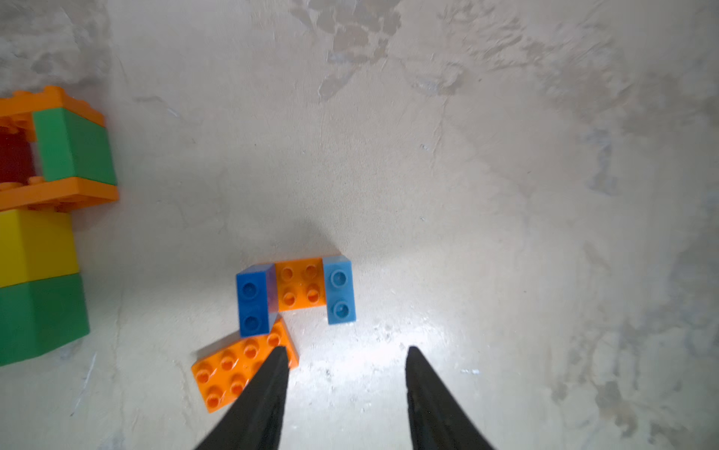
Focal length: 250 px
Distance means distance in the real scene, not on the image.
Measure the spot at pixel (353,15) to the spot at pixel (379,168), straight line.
0.114 m.
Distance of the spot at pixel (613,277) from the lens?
0.212 m.
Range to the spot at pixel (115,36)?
0.175 m.
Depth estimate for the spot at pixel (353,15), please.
0.196 m.
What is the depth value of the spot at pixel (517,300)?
0.199 m.
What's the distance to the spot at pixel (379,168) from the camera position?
0.191 m.
